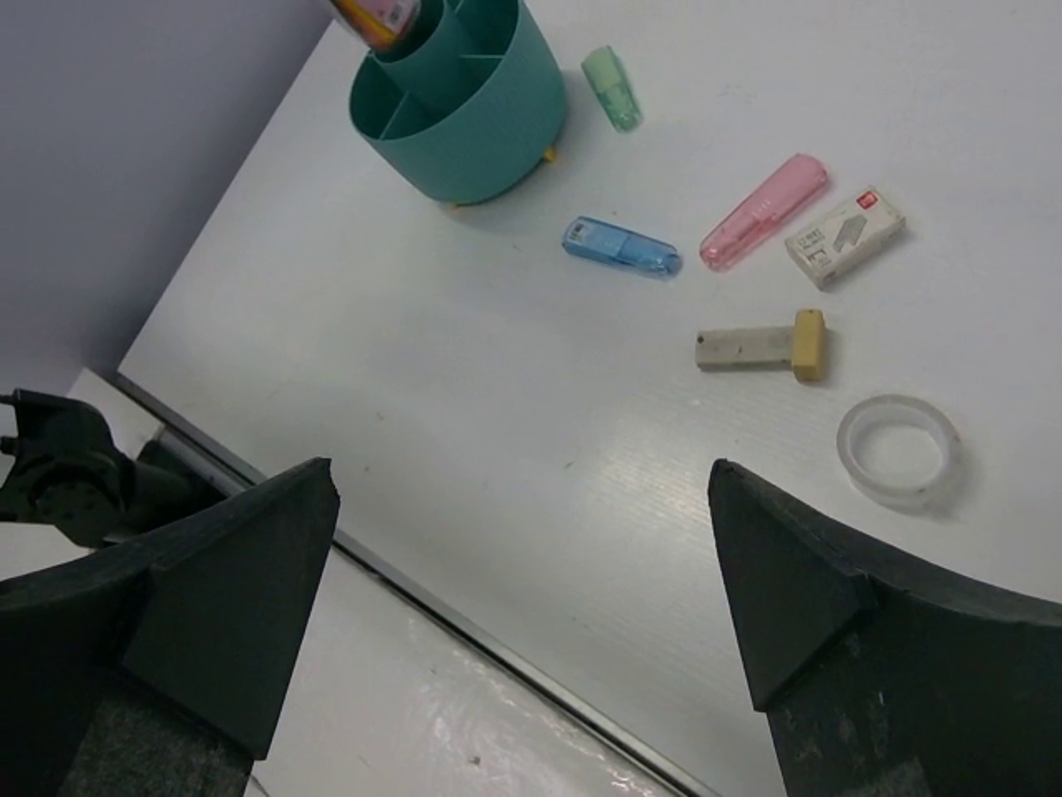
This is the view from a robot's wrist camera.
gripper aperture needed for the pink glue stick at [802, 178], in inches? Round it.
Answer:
1 inch
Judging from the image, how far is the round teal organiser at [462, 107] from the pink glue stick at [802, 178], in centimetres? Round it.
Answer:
21 centimetres
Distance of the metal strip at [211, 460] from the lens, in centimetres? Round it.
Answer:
55 centimetres
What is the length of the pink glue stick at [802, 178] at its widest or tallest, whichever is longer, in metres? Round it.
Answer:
0.09 metres
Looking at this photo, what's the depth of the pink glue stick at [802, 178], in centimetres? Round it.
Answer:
38 centimetres
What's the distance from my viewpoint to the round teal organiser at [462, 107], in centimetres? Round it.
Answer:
41 centimetres
